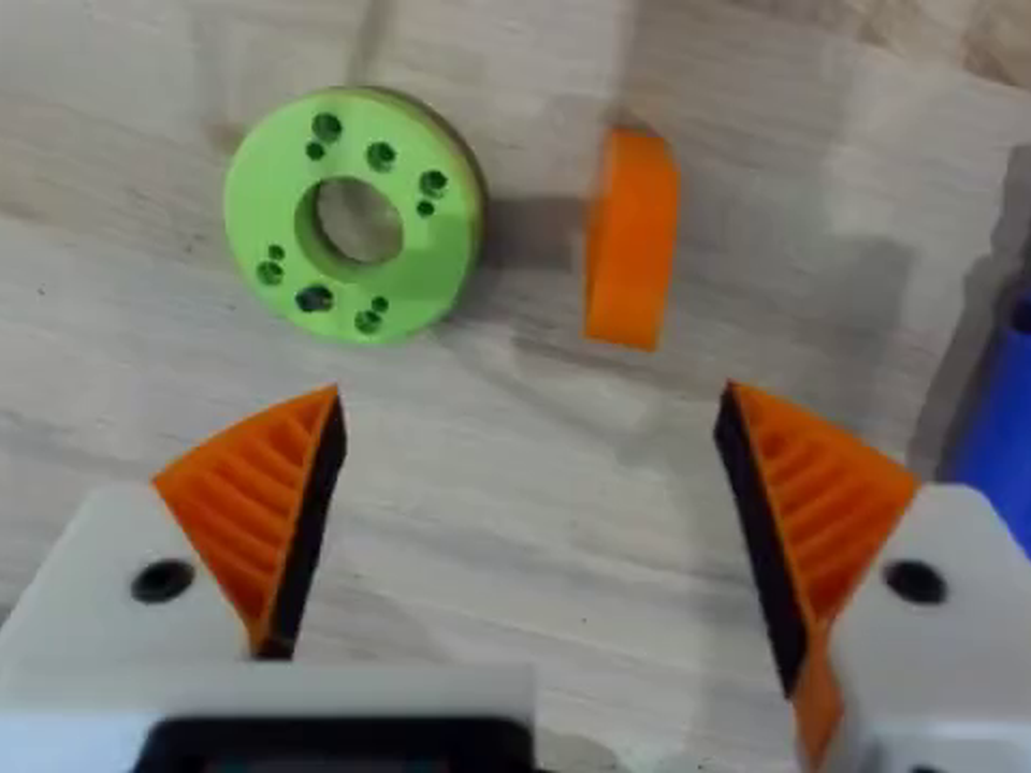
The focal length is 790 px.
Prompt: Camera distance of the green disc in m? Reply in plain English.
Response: Close to 0.254 m.

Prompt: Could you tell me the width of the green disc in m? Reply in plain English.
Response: The green disc: about 0.088 m.

